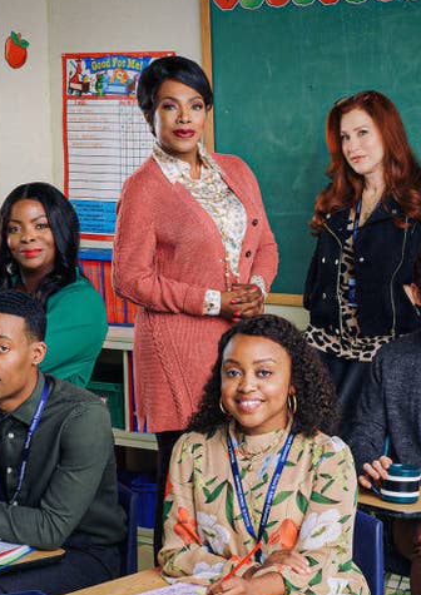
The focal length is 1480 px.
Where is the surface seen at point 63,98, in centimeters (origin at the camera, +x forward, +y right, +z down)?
(623, -62, -83)

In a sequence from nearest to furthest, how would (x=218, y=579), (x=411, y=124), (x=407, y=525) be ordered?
(x=218, y=579) < (x=407, y=525) < (x=411, y=124)

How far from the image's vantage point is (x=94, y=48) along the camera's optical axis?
20.1 ft

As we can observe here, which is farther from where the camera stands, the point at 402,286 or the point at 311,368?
the point at 402,286

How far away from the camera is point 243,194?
4648mm

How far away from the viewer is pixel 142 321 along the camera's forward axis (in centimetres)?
463

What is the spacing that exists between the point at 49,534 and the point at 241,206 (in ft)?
4.91

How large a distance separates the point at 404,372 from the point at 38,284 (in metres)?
1.06

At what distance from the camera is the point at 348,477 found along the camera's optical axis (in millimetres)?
3238

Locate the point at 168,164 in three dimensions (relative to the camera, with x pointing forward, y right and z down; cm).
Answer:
(448, -13, -40)

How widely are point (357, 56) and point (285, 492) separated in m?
2.56

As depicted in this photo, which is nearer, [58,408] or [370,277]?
[58,408]

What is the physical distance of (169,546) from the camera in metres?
3.27

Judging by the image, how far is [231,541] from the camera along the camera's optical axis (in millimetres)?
3266

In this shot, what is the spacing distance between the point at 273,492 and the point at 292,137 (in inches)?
102

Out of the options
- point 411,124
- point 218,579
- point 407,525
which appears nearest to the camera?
point 218,579

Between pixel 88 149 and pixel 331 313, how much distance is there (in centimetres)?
182

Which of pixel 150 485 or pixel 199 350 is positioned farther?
pixel 150 485

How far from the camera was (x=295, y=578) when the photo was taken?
121 inches

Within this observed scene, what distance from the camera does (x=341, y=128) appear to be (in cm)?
471

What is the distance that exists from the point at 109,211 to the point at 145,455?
3.35 feet

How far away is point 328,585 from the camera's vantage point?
10.3 feet

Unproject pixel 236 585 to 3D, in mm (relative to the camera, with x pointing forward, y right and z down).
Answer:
(2949, 51, 576)
